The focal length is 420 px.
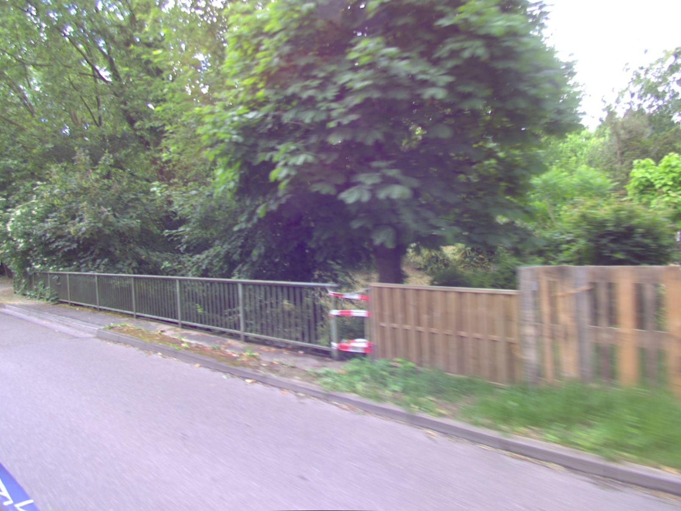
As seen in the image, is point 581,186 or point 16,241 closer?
point 581,186

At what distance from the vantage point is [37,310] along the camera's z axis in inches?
473

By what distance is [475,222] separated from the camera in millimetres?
6009

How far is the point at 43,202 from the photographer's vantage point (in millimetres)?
13702

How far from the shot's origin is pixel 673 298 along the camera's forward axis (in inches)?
136

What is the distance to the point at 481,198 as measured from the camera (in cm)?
587

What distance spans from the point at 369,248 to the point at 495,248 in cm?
177

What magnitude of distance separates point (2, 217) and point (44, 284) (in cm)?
304

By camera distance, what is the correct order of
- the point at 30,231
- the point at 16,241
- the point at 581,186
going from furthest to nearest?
the point at 16,241 > the point at 30,231 > the point at 581,186

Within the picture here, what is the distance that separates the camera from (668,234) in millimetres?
6603

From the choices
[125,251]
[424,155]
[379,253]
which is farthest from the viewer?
[125,251]

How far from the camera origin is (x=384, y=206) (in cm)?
478

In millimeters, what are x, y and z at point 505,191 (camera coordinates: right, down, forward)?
(2456, -924, 6391)

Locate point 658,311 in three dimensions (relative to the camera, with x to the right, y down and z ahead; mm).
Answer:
(2576, 443, 3525)

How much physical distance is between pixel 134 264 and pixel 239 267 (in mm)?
6147

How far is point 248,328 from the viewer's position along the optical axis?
64.2ft

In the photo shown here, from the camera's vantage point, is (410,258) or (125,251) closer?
(410,258)

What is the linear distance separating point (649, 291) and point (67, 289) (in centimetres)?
1384

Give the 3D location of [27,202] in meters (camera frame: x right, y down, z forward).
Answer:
(-12.08, -2.00, 15.99)

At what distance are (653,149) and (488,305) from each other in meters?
23.6

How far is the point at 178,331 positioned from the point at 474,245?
13.9 meters

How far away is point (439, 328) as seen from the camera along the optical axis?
47.7ft
